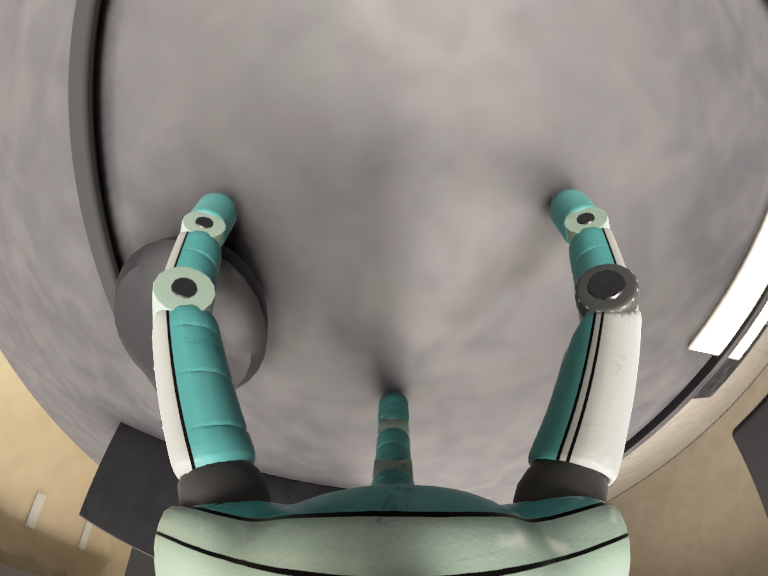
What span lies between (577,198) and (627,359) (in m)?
0.07

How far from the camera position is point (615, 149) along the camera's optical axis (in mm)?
97

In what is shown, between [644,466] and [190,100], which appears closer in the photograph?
[190,100]

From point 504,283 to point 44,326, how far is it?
402mm

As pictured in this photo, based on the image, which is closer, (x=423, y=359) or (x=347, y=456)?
(x=423, y=359)

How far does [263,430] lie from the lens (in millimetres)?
223

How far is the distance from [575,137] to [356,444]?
9.78 inches

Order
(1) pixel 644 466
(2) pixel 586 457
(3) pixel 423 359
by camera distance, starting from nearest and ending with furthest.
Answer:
(2) pixel 586 457 < (3) pixel 423 359 < (1) pixel 644 466

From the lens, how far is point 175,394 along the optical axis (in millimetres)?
49

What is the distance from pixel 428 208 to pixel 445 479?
0.936ft

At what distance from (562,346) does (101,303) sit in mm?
304

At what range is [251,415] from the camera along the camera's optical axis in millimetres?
210

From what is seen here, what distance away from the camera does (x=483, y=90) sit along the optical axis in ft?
0.30

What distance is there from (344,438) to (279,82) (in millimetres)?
233

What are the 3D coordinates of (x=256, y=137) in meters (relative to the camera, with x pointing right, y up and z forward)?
(-0.049, 0.057, 0.101)

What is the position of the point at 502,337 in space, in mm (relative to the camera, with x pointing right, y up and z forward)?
(64, -27, 157)

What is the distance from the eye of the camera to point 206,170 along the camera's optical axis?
0.11 meters

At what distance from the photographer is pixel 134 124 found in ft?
0.30

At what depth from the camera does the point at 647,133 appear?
3.55 inches

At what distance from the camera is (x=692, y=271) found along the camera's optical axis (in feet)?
0.42

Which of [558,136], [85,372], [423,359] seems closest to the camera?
[558,136]

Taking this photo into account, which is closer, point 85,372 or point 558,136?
point 558,136

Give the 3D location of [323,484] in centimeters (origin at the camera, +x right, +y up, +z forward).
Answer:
(-6.7, -21.9, 29.2)
